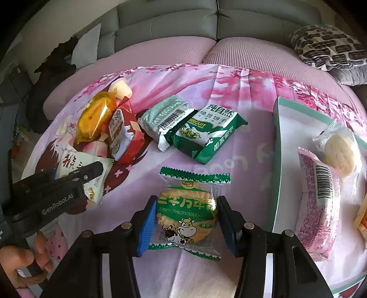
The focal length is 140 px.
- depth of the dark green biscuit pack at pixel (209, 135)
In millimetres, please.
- about 133 millimetres
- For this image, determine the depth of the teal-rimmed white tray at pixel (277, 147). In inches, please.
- about 4.8 inches
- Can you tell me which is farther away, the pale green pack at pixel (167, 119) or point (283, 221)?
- the pale green pack at pixel (167, 119)
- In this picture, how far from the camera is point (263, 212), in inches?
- about 4.4 inches
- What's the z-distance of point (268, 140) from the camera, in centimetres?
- about 15.0 centimetres
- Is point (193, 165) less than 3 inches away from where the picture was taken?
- no
